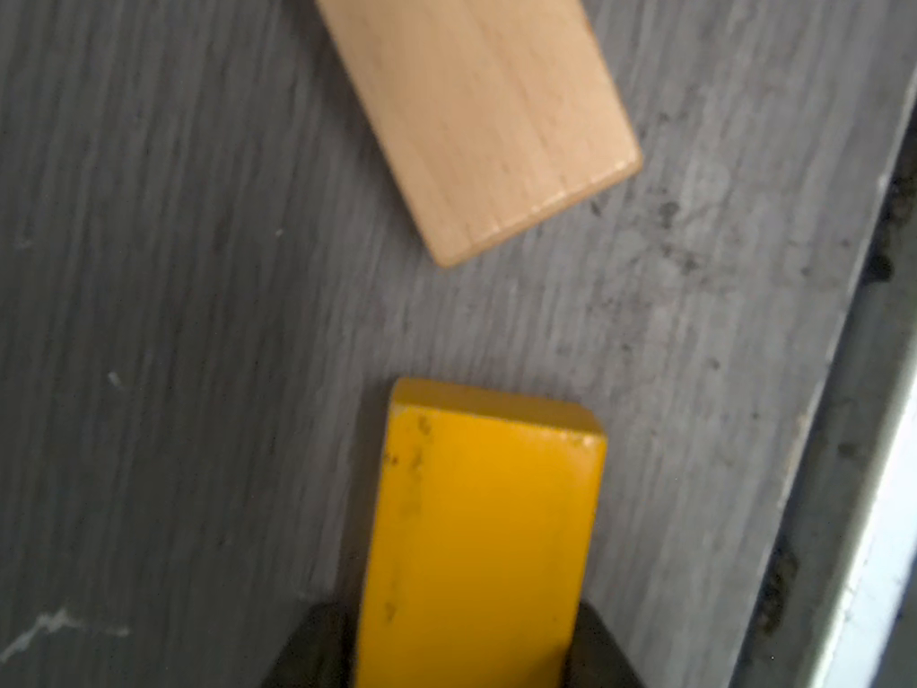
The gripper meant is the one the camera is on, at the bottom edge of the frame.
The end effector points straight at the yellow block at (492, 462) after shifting 0.007 m to the right and 0.035 m up.
